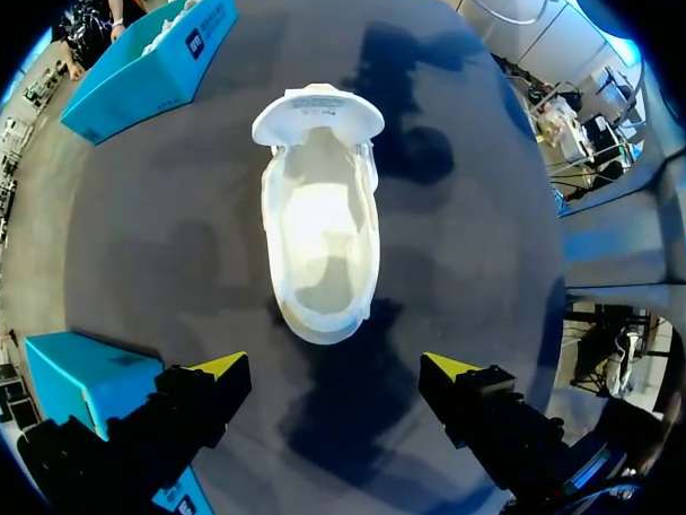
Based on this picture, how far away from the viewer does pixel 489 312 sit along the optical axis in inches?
10.57

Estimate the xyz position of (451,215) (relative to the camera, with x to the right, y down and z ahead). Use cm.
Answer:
(13.9, -5.5, 28.0)

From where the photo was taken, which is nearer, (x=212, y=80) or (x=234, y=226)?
(x=234, y=226)

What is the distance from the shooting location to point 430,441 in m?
0.243

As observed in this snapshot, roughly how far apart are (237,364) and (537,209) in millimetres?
443

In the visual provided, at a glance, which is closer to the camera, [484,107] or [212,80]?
[212,80]

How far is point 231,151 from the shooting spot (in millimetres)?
273

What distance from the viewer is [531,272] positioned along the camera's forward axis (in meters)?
0.280

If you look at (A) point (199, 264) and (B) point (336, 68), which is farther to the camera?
(B) point (336, 68)

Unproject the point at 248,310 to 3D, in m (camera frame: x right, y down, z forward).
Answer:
(-0.107, 0.059, 0.251)

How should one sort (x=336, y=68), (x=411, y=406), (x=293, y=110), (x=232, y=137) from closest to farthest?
(x=293, y=110) → (x=411, y=406) → (x=232, y=137) → (x=336, y=68)

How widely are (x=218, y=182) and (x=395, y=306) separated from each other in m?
0.268

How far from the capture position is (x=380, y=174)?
28.0 cm

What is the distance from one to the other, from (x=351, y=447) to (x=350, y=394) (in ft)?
0.281

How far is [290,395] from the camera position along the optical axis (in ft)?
0.794

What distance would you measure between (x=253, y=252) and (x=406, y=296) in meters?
0.183

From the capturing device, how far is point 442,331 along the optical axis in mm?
262

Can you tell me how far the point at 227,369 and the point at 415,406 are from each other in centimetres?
26.2

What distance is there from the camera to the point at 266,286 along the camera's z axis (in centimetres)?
25.6

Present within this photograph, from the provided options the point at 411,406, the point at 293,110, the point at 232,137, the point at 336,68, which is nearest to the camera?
the point at 293,110

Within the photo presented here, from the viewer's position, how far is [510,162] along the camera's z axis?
30.0cm

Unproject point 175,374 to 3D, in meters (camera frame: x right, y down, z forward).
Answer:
(-0.060, 0.041, 0.062)

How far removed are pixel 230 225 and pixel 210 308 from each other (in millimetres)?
103
